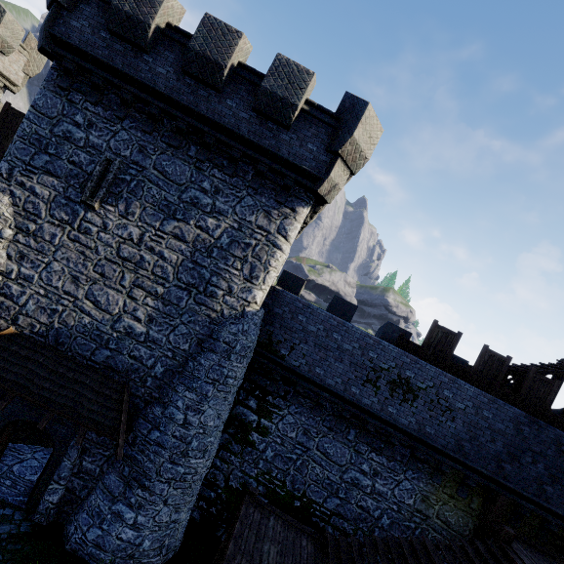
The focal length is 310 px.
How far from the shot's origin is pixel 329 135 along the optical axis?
10424 mm

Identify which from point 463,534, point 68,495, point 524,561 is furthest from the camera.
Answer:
point 463,534

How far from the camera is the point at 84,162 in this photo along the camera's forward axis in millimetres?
10363

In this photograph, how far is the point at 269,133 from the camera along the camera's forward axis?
10288mm

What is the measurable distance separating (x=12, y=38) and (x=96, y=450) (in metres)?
22.3

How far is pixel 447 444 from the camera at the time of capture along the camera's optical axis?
11426 millimetres

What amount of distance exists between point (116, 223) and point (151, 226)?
3.81ft

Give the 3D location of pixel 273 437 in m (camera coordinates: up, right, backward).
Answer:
(-6.22, -0.35, -12.46)

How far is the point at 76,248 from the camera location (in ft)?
34.0

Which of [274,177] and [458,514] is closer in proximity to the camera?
[274,177]

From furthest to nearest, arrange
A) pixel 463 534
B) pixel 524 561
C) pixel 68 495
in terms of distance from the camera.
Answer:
pixel 463 534, pixel 68 495, pixel 524 561

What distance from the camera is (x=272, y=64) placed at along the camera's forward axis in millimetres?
9753

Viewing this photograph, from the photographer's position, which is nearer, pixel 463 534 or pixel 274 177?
pixel 274 177

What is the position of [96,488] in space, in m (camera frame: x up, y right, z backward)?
(-6.87, -6.21, -10.29)

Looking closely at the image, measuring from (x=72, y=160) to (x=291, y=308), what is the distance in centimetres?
914

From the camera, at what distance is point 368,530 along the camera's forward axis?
1192 cm

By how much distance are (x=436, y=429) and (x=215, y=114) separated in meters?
13.5

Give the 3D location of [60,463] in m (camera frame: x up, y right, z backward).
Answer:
(-6.12, -7.53, -10.44)

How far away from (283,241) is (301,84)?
492 cm

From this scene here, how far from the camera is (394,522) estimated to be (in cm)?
1186

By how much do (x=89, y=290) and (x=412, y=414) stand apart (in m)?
12.3

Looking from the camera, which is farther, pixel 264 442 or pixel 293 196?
pixel 264 442

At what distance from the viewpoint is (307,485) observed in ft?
40.1
